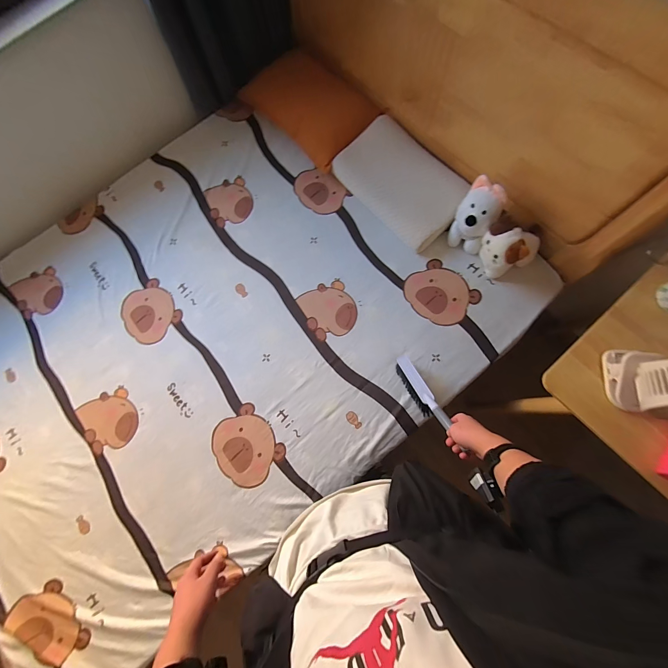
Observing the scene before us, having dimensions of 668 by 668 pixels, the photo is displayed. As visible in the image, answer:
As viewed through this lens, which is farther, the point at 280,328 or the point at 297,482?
the point at 280,328

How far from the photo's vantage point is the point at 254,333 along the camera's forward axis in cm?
102.8

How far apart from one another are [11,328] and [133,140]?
2.672 ft

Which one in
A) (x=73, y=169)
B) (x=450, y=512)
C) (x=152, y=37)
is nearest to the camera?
(x=450, y=512)

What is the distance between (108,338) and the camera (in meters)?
1.047

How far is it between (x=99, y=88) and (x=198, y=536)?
4.918 ft

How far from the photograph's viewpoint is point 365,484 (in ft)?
1.716

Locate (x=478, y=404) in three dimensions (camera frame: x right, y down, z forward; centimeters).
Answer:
(57.3, 27.9, 119.9)

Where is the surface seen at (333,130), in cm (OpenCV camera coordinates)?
(-0.4, -74.4, 111.1)

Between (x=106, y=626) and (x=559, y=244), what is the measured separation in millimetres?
1634

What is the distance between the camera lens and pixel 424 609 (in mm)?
235

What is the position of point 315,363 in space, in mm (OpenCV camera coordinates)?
(-62, 96, 987)

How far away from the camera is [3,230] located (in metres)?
1.116

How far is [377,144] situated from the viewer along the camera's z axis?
0.987m

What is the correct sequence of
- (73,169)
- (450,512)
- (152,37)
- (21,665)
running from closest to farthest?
1. (450,512)
2. (21,665)
3. (152,37)
4. (73,169)

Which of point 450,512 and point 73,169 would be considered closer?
point 450,512

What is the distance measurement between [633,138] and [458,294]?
0.503 meters

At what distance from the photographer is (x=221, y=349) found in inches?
40.02

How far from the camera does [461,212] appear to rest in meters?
0.904

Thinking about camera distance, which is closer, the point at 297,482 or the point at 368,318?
the point at 297,482

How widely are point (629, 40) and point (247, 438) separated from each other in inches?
49.20

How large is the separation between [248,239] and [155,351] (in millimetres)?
508

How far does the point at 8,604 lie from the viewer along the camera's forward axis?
821mm
